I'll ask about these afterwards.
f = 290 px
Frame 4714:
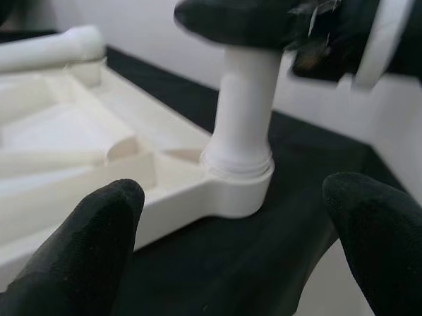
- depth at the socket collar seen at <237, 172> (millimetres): 211
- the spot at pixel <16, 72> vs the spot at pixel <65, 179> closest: spot at pixel <65, 179>
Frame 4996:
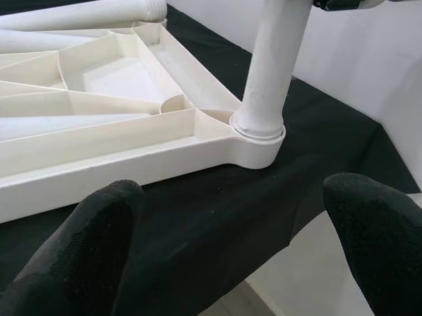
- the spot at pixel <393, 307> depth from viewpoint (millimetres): 67
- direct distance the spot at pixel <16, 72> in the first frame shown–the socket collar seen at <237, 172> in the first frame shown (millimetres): 334
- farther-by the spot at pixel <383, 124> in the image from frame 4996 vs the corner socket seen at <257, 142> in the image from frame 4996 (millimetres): 130
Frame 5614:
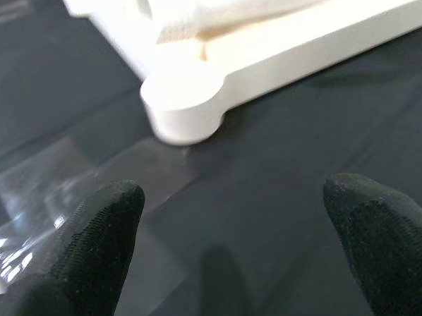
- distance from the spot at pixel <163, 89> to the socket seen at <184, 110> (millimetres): 28
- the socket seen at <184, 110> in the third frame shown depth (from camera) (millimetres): 180
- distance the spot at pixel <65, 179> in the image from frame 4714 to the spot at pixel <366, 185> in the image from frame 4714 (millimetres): 186
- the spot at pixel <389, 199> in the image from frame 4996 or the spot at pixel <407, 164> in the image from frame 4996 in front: spot at pixel <389, 199> in the image from frame 4996
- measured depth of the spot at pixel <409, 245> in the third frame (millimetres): 63
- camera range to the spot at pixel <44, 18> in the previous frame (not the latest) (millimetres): 409
